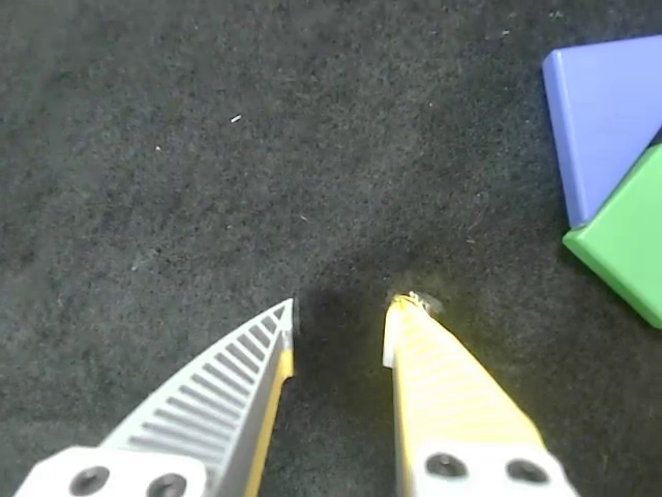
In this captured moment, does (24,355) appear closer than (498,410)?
No

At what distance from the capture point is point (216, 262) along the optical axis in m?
0.135

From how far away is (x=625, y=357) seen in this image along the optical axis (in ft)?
0.423

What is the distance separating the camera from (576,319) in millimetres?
130

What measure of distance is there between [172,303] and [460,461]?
0.091 meters

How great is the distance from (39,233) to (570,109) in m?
0.152

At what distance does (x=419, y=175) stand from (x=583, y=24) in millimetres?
61

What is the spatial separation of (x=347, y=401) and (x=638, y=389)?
0.080m

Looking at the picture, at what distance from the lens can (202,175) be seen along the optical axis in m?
0.136

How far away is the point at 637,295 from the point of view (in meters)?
0.120

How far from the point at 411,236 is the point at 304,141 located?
40 millimetres

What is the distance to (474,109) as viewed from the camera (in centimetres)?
13.1

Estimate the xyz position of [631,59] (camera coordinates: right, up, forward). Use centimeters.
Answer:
(8.2, 4.8, 12.3)

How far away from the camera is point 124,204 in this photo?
5.39 inches

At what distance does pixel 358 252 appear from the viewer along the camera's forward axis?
133 millimetres

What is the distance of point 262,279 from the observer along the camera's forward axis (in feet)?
0.441

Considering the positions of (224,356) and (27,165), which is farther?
(27,165)

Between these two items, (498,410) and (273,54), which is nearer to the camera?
(498,410)

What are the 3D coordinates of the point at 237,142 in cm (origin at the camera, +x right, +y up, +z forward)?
(-2.4, 2.9, 13.5)

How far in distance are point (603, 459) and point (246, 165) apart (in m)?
0.128

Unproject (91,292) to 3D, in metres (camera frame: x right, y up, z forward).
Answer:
(-0.066, -0.014, 0.137)
